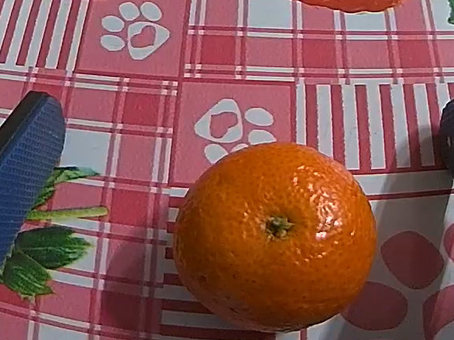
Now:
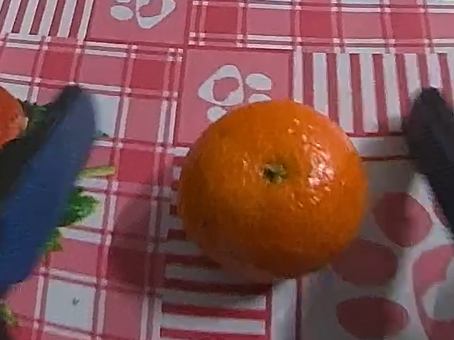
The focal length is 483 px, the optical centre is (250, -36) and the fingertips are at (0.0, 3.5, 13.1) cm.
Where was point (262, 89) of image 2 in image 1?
[262, 125]
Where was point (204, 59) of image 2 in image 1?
[200, 93]
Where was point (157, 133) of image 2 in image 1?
[151, 172]
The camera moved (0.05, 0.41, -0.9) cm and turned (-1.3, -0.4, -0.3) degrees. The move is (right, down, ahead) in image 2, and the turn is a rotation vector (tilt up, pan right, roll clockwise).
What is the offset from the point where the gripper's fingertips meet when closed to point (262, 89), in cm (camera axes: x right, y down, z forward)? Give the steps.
In image 1: (262, 125)
Lens distortion: too large to triangulate
Depth by eye ≈ 12.6 cm
Right of the camera = (x − centre x) × depth / focal length = (262 − 250) × 12.6 / 483 = 0.3 cm
Down from the camera = (y − centre y) × depth / focal length = (89 − (-36)) × 12.6 / 483 = 3.3 cm
From the fingertips = (right, down, depth) − fingertips = (0.3, 3.3, 12.6) − (0.0, 3.5, 13.1) = (0.3, -0.2, -0.5) cm
Would closing now pinch that exact spot? yes
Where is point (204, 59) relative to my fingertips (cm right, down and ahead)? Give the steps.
In image 1: (200, 93)
Lens distortion: small
With the camera's turn undone = (200, 93) rotated by (1.3, 0.4, 0.3) degrees = (203, 81)
Parallax in y = 81 − 59 = 22 px
Pixels from centre = 81 − (-36) = 117 px
Depth = (focal length × move down − pixels from centre × move ahead) / parallax = (483 × 0.41 − 117 × (-0.9)) / 22 = (198.03 − (-105.3)) / 22 = 303.33 / 22 = 13.8 cm
Right of the camera = (x − centre x) × depth / focal length = (204 − 250) × 13.8 / 483 = -1.3 cm
Down from the camera = (y − centre y) × depth / focal length = (59 − (-36)) × 13.8 / 483 = 2.7 cm
From the fingertips = (right, down, depth) − fingertips = (-1.3, 2.7, 13.8) − (0.0, 3.5, 13.1) = (-1.3, -0.8, 0.7) cm
Would closing now pinch that exact spot? maybe
